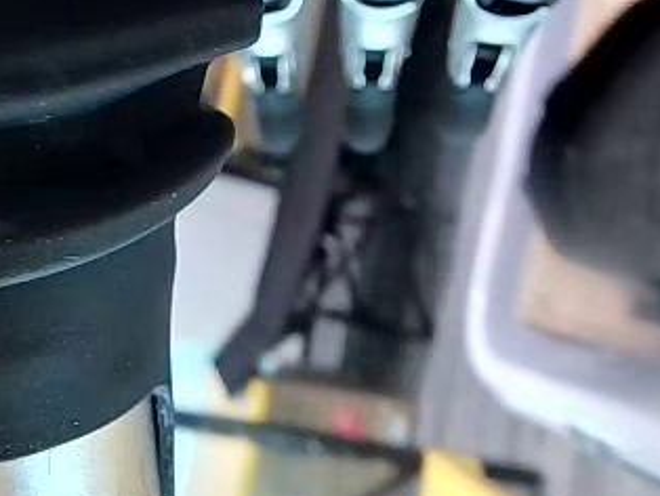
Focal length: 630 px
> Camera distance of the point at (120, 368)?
about 2.8 in
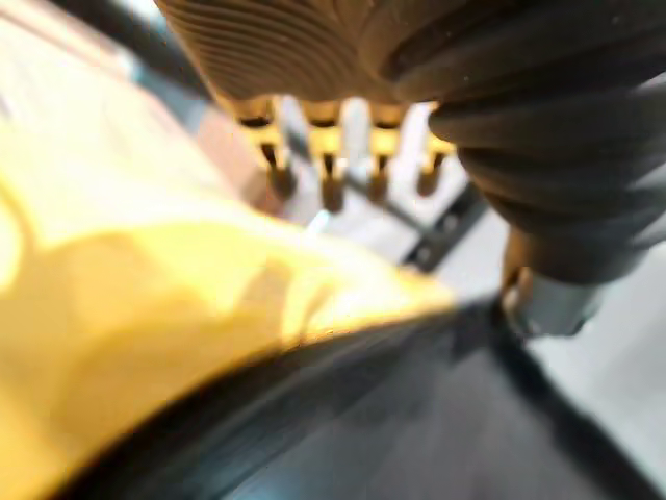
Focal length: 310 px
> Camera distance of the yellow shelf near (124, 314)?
about 3.0 in
